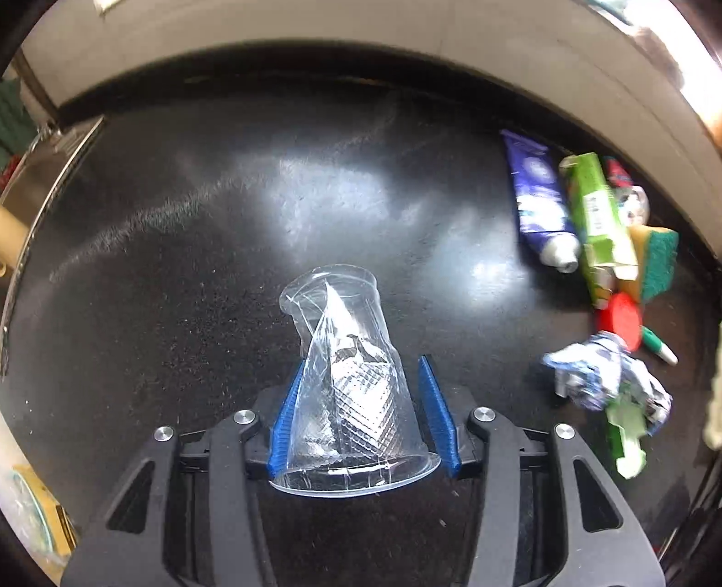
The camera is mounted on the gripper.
distance from camera to the spot at pixel (211, 209)	17.9 centimetres.
the spot at pixel (559, 265) depth value	16.7 centimetres.
the blue tube seen at (538, 197) depth value	19.3 centimetres.
the spot at pixel (409, 217) observed depth	18.6 centimetres.
